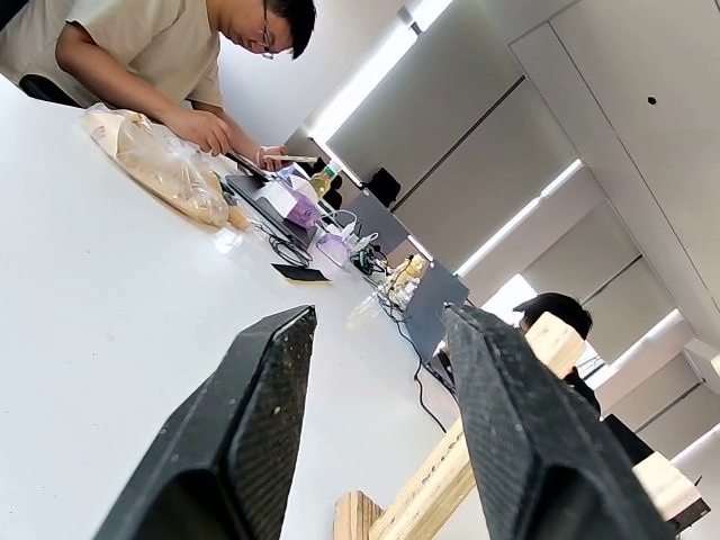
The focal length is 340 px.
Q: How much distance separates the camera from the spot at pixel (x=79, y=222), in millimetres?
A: Approx. 312 mm
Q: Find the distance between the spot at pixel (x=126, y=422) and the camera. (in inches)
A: Approx. 8.3 in
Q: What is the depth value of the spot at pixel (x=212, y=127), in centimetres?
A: Approx. 77.5 cm
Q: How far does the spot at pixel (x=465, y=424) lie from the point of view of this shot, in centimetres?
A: Approx. 8.3 cm
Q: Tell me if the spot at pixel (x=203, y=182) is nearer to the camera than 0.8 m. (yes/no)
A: Yes
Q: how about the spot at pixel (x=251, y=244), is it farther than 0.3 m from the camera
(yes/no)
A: Yes
